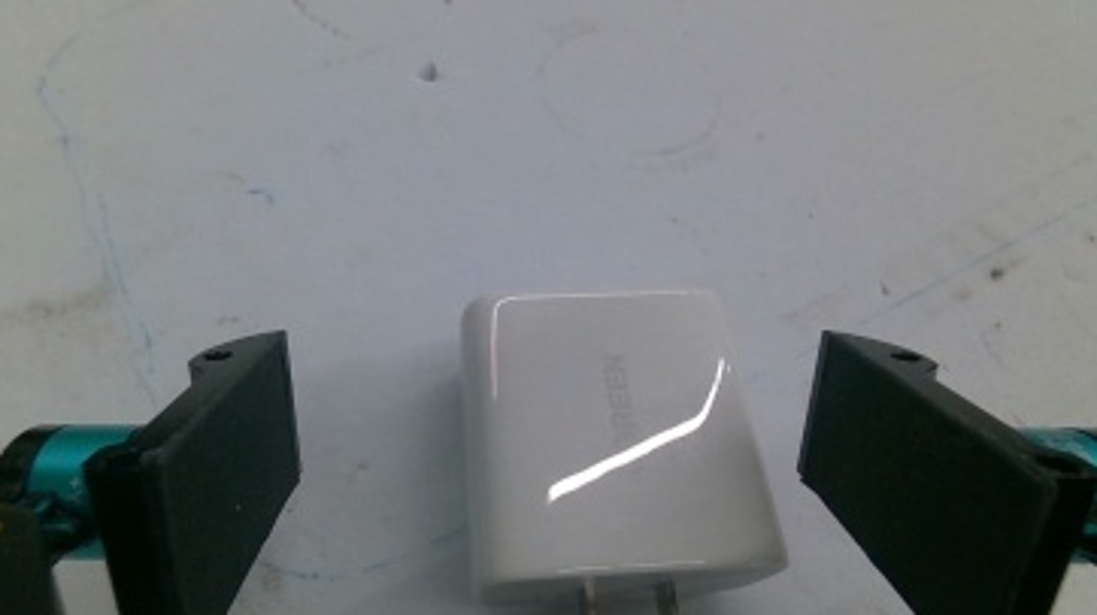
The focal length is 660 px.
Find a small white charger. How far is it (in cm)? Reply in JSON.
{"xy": [619, 440], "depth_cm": 10.1}
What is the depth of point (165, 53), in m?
0.177
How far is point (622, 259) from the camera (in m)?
0.152
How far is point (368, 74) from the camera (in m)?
0.177
